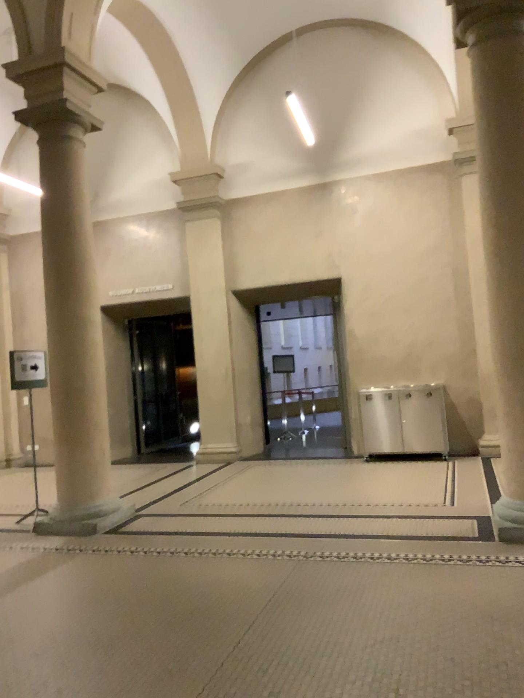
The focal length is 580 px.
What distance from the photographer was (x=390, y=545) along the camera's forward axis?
4434 millimetres

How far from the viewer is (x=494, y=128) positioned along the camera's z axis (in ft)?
15.2

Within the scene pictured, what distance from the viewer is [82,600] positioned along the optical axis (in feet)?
12.6

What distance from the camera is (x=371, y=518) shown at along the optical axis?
4.98m

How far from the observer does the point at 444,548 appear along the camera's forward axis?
4305 millimetres

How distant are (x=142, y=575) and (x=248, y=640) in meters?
1.38

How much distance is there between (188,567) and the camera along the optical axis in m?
4.33

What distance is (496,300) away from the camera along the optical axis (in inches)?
187

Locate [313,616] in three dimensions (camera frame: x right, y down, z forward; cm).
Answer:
(30, 156, 332)

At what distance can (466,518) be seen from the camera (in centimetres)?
479

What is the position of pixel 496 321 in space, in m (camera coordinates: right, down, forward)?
(1.94, -0.16, 4.81)

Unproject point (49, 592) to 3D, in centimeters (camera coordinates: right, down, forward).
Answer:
(-146, 173, 404)

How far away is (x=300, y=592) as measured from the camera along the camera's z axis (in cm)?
368

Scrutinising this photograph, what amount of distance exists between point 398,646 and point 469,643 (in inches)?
13.9

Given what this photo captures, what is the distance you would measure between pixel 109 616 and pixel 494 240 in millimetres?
3900
